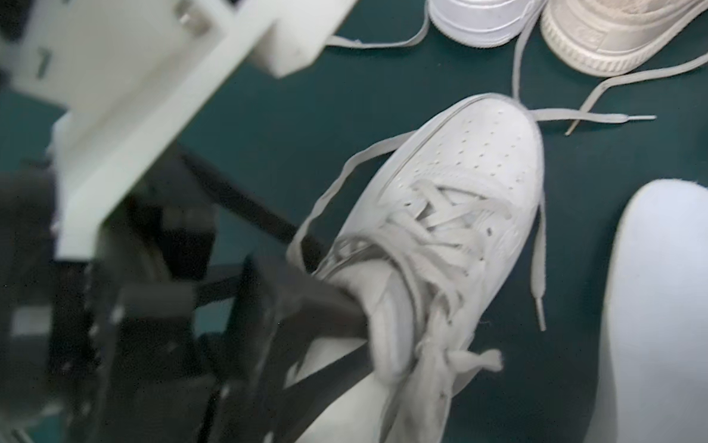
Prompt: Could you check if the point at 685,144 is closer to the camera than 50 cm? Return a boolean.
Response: true

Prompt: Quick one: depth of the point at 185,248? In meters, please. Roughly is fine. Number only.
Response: 0.10

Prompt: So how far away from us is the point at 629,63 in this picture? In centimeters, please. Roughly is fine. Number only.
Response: 28

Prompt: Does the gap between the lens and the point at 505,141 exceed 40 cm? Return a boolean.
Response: false

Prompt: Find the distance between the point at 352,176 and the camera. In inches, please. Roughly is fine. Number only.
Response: 11

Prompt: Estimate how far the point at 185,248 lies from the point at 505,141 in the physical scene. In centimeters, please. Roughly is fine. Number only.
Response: 17

